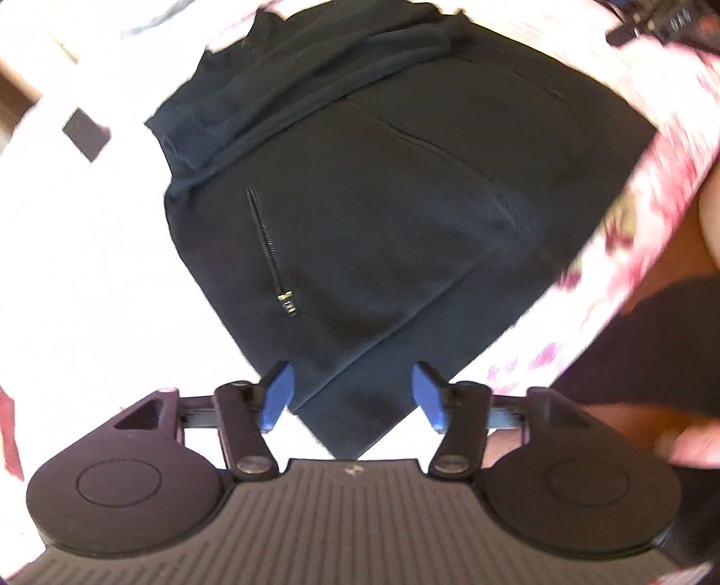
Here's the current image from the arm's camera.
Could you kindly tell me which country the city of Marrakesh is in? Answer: Morocco
Depth estimate for point <339, 272>, please. Measure in cm. Answer: 27.0
Is the point at <90, 269> more than 28 cm from where the picture was taken? Answer: Yep.
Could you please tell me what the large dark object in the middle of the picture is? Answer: A folded garment with zips
When you look at this picture and think about how far things are from the camera, which would you say is nearer, point <127, 46> or point <349, 285>? Answer: point <349, 285>
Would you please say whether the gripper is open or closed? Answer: Open
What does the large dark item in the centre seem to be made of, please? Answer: Fabric
